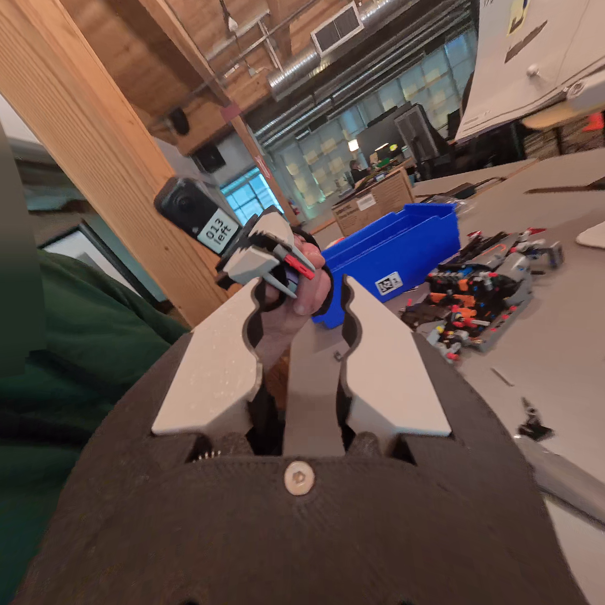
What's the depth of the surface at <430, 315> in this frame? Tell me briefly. It's about 298 mm away.
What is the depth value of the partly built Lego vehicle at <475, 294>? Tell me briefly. Roughly 306 mm.
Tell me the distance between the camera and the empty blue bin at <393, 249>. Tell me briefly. That's 417 mm.
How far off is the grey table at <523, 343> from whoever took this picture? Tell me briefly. The depth is 252 mm.
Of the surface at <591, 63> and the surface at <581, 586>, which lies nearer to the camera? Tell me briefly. The surface at <581, 586> is closest.
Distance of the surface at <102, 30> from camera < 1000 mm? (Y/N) N.
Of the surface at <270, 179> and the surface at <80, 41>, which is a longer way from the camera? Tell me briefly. It's the surface at <270, 179>.
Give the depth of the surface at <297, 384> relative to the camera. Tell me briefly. It's about 393 mm away.
